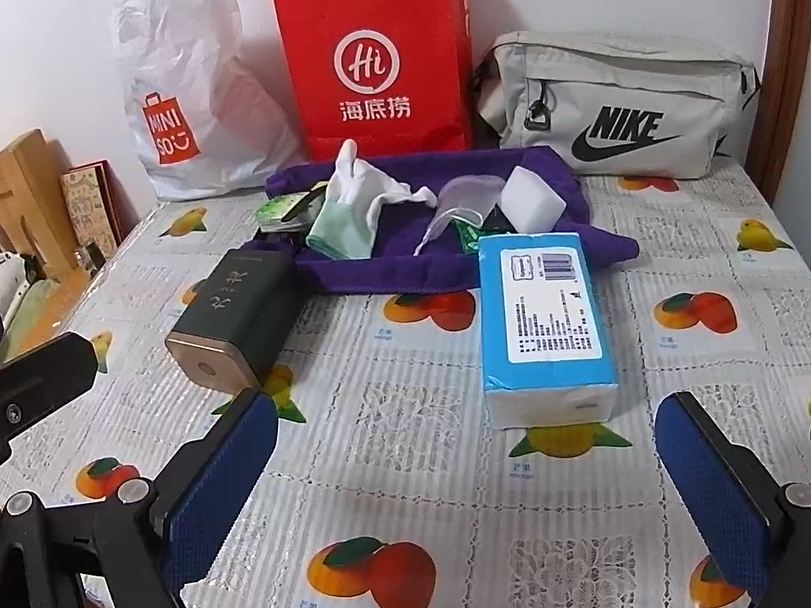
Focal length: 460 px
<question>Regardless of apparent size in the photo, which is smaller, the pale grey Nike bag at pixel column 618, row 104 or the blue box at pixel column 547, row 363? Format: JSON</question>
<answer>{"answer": "blue box"}</answer>
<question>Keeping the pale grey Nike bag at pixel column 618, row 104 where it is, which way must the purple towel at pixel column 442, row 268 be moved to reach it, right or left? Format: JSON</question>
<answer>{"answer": "right"}</answer>
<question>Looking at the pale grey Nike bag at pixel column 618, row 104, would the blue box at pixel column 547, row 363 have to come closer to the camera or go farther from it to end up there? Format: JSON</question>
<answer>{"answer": "farther"}</answer>
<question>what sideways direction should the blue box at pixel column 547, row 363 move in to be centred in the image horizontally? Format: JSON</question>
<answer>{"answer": "left"}</answer>
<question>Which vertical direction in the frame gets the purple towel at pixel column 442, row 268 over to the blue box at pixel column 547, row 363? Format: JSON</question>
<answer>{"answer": "down"}</answer>
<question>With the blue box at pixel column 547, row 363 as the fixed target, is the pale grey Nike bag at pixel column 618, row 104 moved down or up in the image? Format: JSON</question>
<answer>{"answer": "down"}</answer>
